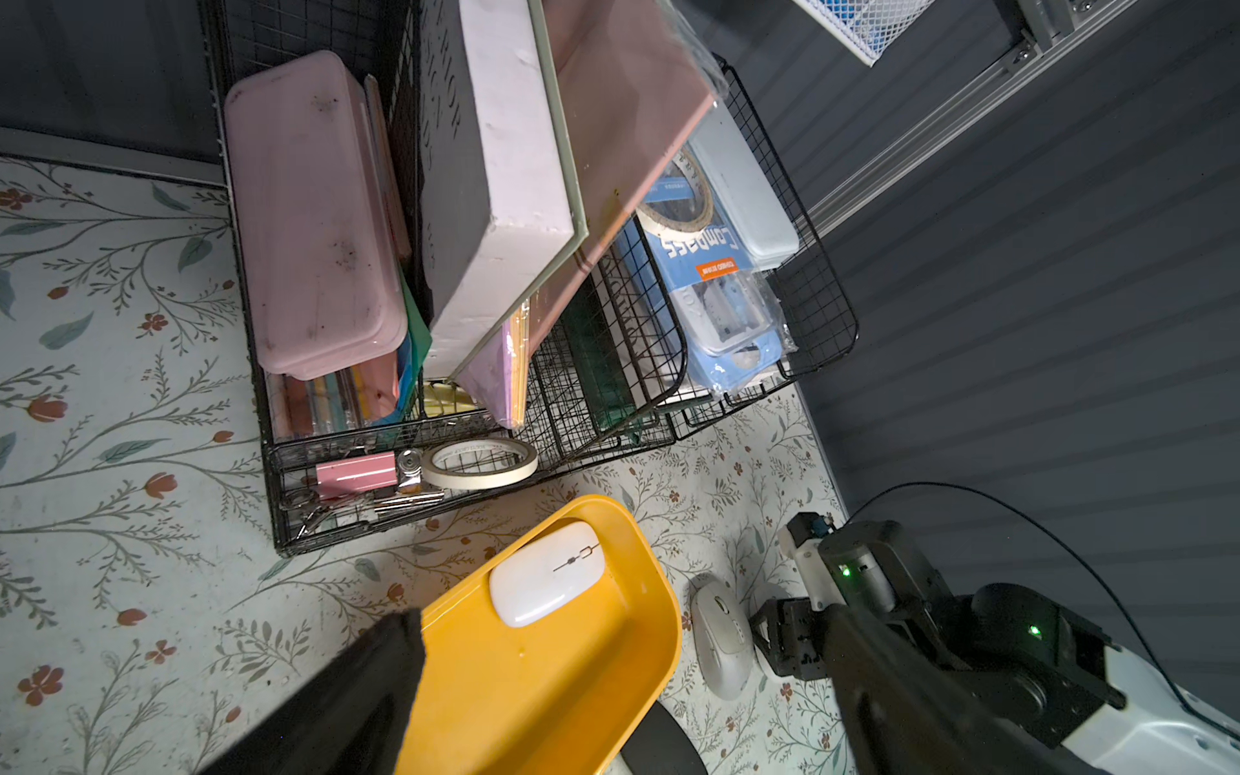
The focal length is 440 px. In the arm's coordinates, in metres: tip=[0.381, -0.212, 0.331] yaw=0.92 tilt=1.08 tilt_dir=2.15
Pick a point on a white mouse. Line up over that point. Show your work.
White mouse: at (557, 566)
Going straight down, the gripper lands at: (402, 644)
Error right in the picture ≈ 0.109 m
Error up in the picture ≈ 0.055 m
Picture right, in the arm's axes = (cos(yaw), sin(yaw)) = (cos(0.92), sin(0.92)) = (0.606, 0.796)
Picture up, in the arm's axes = (-sin(yaw), cos(yaw)) = (-0.796, 0.606)
Move = error right · picture right + error up · picture up = 0.109 · (0.606, 0.796) + 0.055 · (-0.796, 0.606) = (0.022, 0.120) m
Target = tip + move = (0.381, -0.212) + (0.022, 0.120) = (0.403, -0.092) m
Length of the move = √(0.022² + 0.120²) = 0.122 m
Already lined up (within 0.02 m)? 0.122 ≥ 0.02, so no
